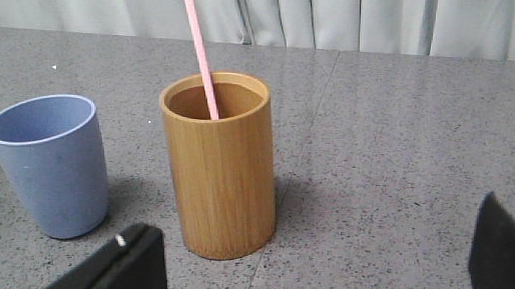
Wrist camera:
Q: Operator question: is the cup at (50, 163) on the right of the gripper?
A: No
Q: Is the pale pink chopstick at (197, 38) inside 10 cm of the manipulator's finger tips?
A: No
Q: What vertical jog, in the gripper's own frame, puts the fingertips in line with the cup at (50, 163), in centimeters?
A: 8.9 cm down
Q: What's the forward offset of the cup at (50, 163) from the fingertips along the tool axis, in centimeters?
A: 23.6 cm
